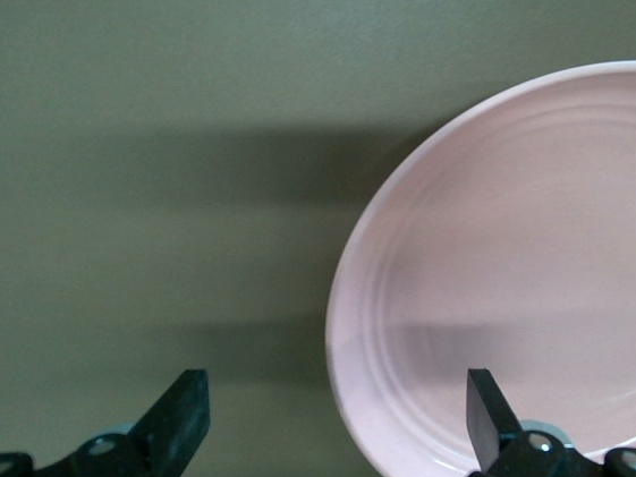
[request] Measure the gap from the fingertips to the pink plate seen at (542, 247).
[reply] 93 millimeters.
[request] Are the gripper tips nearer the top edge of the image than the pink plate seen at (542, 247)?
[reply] No.
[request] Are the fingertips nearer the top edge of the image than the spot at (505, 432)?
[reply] Yes.
